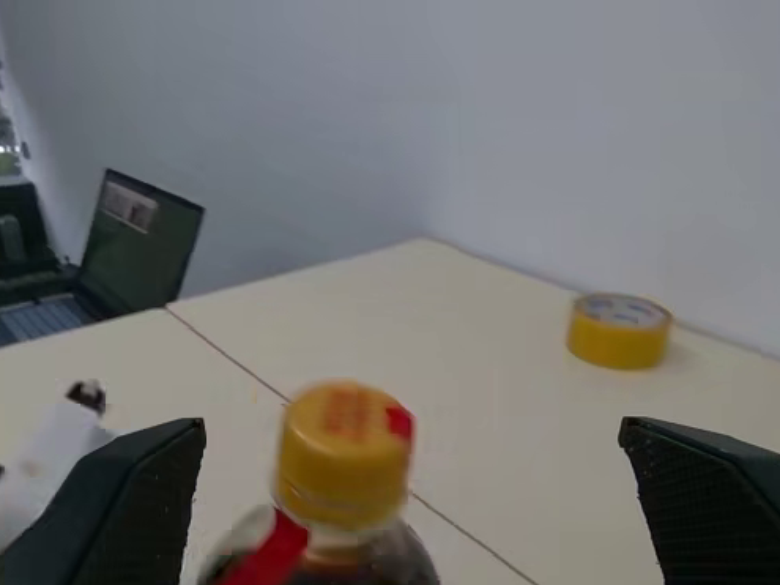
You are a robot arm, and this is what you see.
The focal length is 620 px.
In this image, the depth of the yellow cap @ 345,434 is roughly 4.4 in.
The real-world width of the yellow cap @ 345,434 is close to 0.9 in.
